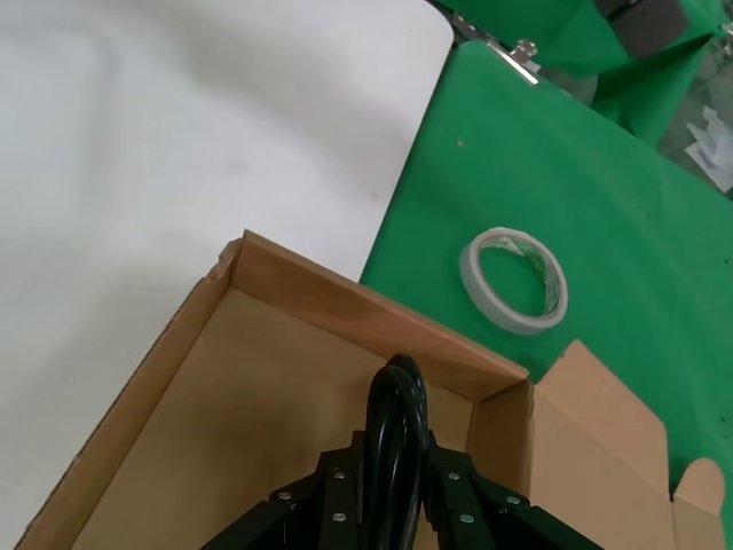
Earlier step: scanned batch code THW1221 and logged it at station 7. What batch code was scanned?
THW1221
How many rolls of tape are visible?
One roll
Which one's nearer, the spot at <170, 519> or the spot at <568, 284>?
It's the spot at <170, 519>.
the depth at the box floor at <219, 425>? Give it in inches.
It's 9.0 inches away.
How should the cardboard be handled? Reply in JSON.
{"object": "cardboard box", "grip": "pinch a side wall", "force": "gentle", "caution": "avoid crushing or tearing the worn edges"}
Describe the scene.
A black gripper is over an open brown cardboard box with a flap extending to the right. Behind it are a plain white surface and a green covering with a roll of pale tape on it. A metal clip holds the edge of the green covering near the top.
